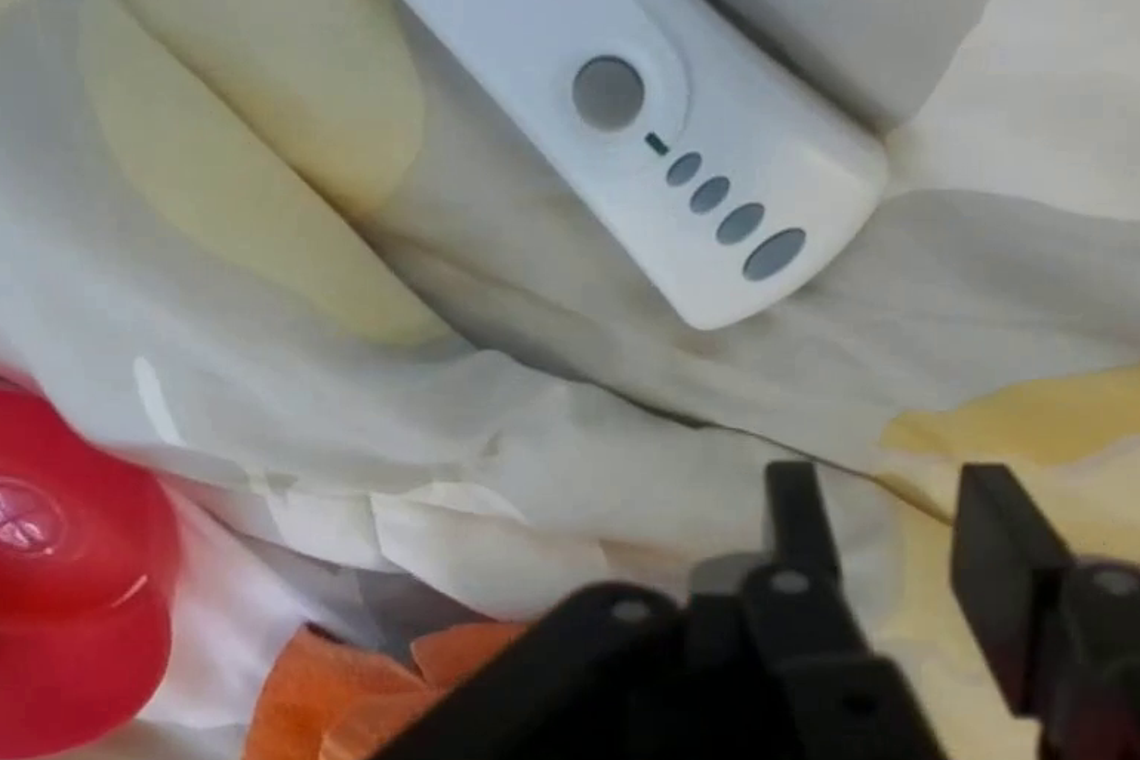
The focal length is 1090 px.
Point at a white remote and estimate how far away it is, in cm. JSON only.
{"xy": [712, 160], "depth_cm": 23.5}
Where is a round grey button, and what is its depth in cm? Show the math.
Pixel: (607, 86)
Endpoints: (582, 67), (633, 119)
Apparent size = √((633 − 582)² + (119 − 67)²) = 73 px
Real size ≈ 1.5 cm
Depth = focal length × real size / apparent size = 1090 × 1.5 / 73 = 22.4 cm
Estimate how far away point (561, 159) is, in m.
0.238
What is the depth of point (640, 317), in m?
0.276
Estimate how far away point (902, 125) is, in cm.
24.0
